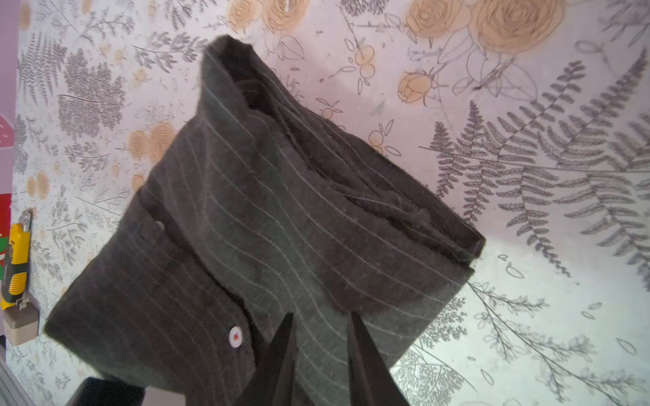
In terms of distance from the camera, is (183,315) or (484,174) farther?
(183,315)

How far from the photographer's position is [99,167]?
0.279 meters

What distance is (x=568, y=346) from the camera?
0.117 meters

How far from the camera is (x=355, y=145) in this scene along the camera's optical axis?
0.495 feet

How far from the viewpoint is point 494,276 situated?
0.128m

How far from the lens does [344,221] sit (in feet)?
0.364

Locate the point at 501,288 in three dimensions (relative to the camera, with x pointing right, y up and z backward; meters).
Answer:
(0.100, -0.047, -0.127)

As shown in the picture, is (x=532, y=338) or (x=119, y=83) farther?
(x=119, y=83)

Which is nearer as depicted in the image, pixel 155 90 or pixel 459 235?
pixel 459 235

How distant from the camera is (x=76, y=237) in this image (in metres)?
0.310

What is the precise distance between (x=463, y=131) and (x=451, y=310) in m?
0.099

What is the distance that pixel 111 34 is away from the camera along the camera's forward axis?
259 mm

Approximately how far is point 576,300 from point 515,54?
0.402ft

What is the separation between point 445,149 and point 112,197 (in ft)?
1.149

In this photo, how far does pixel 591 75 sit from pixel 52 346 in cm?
65.3

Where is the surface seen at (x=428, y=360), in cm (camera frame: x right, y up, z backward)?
(6.7, -9.5, -14.3)

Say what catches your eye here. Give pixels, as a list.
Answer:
- dark charcoal pinstriped cloth shirt (263, 217)

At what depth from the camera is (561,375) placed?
4.65 inches
